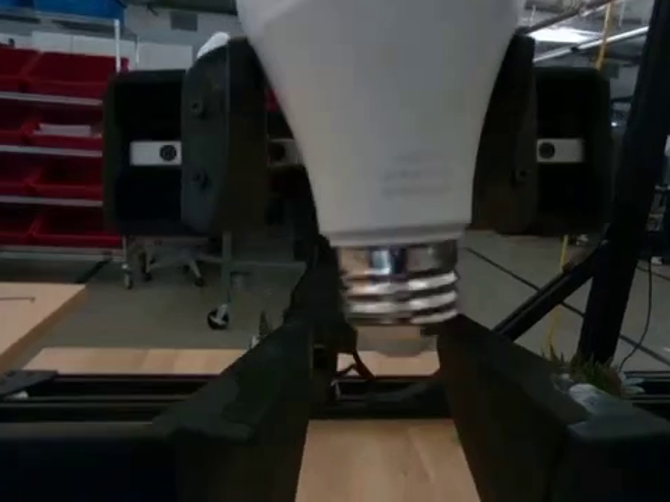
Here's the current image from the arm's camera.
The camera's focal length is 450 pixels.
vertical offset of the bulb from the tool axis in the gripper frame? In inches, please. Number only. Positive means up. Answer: +2.4
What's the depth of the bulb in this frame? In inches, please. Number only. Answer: 3.3
